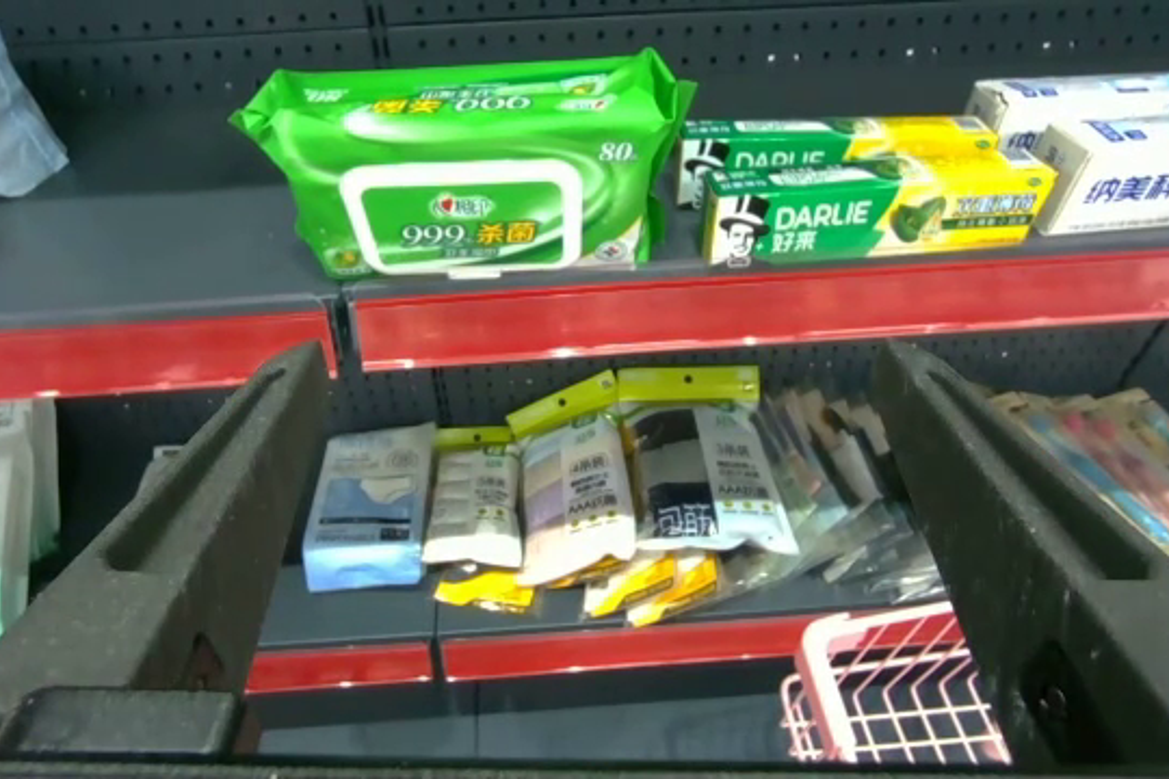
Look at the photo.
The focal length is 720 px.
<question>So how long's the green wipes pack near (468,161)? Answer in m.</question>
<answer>0.180 meters or so.</answer>
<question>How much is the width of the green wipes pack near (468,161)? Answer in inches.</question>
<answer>That'd be about 4.1 inches.</answer>
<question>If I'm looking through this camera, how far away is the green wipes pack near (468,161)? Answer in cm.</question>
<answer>Approximately 33.1 centimeters.</answer>
